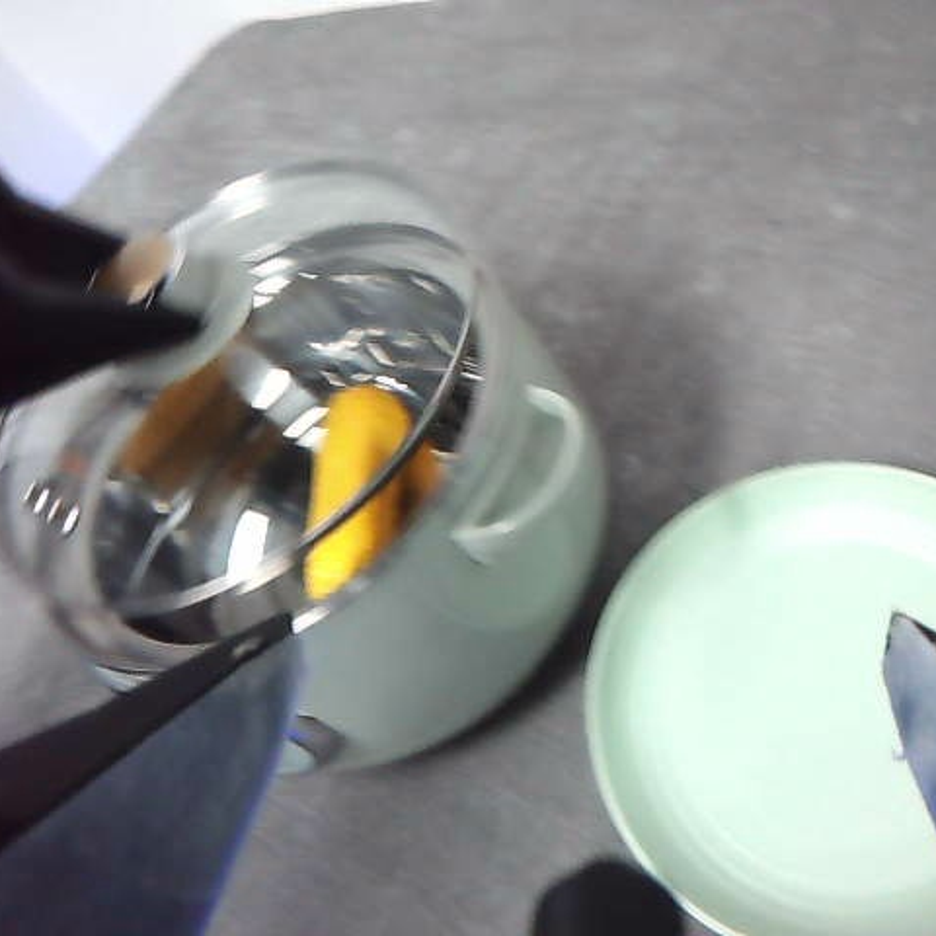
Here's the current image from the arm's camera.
Before grasping the plate @ (833, 662), what lateral and vertical alignment move is needed? Reply in plain English. Pointing the fingers straight at the plate @ (833, 662) calls for a shift of 102 mm right and 140 mm down.
Is the raised lid @ (75, 507) or the steamer @ (482, 587) nearer my end effector? Reply in plain English. Of the raised lid @ (75, 507) and the steamer @ (482, 587), the fingers are closer to the steamer.
how much further does the gripper need to advance to be level with the plate @ (833, 662)
Reply in plain English. In the pointing direction, the distance still to close between the jaws and the plate @ (833, 662) is 202 mm.
